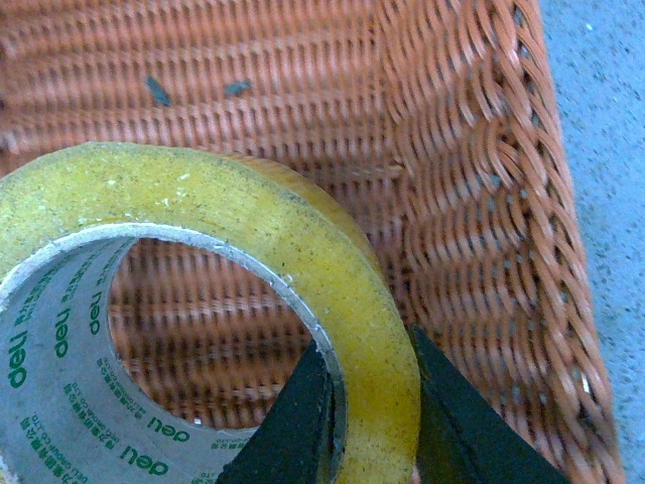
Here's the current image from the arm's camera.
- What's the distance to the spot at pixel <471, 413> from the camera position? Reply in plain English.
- The estimated depth of the spot at pixel <471, 413> from the camera is 0.069 meters.
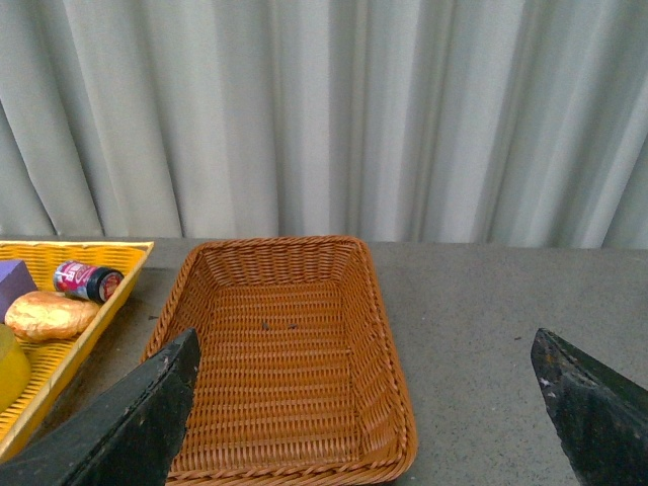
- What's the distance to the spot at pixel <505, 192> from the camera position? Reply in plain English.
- The estimated depth of the spot at pixel <505, 192> from the camera is 0.693 meters.
